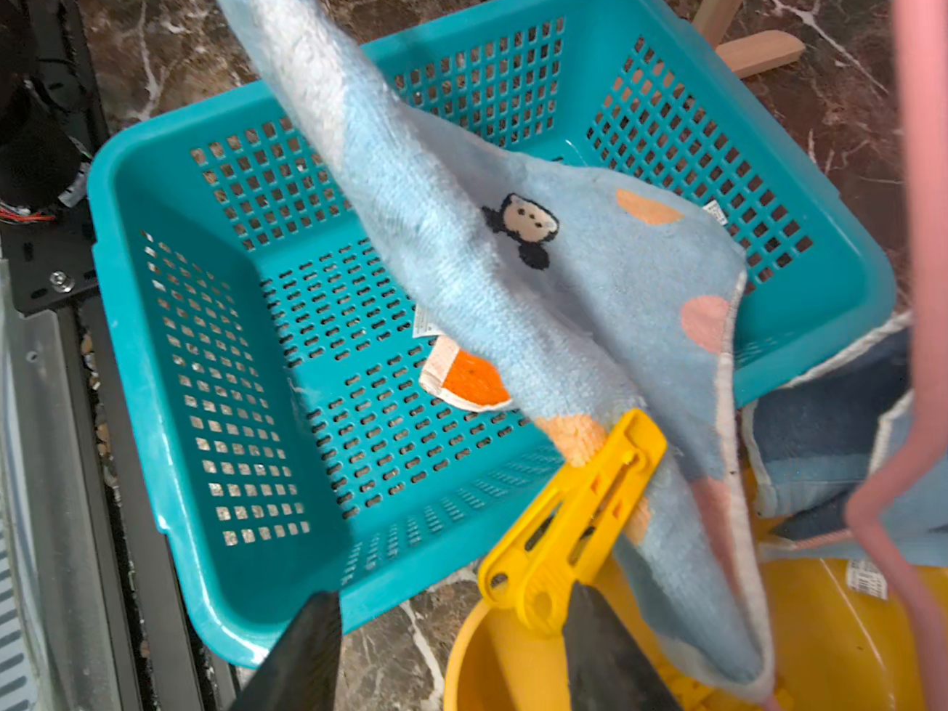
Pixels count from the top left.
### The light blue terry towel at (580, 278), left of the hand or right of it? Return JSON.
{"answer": "right"}

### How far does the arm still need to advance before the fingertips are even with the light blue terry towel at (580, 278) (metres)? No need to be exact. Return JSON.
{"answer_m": 0.18}

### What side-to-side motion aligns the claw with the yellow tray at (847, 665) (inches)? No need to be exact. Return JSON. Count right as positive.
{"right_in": 8}

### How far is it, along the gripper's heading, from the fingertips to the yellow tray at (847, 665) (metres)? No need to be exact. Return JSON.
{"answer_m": 0.10}

